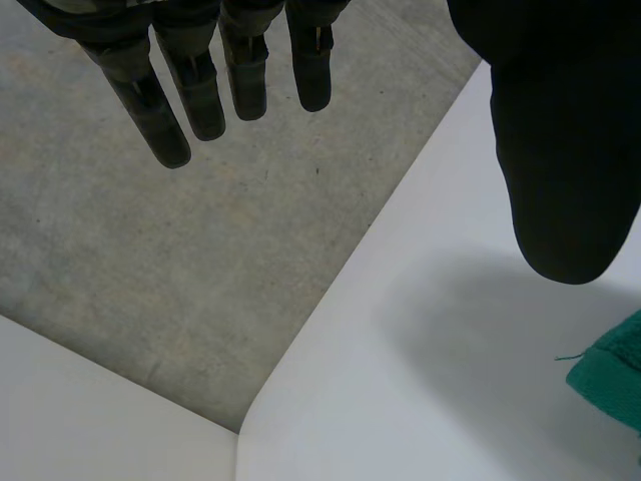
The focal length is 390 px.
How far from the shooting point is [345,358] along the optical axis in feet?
1.242

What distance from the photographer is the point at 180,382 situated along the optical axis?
1.726 ft

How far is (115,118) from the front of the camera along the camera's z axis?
46.1cm

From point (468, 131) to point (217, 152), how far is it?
11.58 inches

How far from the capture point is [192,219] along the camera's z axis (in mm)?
494

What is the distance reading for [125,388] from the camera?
48.3 centimetres

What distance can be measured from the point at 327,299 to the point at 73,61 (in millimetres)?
410

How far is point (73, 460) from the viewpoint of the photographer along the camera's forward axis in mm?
354

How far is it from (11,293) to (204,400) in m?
0.274

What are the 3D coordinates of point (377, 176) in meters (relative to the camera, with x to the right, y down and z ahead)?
(0.074, -0.089, 0.521)

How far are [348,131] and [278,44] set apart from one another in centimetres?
13.4

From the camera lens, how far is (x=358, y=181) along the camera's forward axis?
0.518 metres

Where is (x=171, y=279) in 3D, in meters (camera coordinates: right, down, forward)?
(-0.191, 0.045, 0.502)

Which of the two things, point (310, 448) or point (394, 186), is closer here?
point (310, 448)

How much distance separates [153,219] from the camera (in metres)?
0.486

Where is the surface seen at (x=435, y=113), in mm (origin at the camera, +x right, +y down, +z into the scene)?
(151, -172, 519)

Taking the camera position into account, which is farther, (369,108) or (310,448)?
(369,108)

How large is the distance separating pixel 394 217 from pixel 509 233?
0.660 feet

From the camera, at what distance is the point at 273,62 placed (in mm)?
479

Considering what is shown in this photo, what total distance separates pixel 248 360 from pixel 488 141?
0.398 metres

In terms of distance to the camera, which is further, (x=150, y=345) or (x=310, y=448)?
(x=150, y=345)
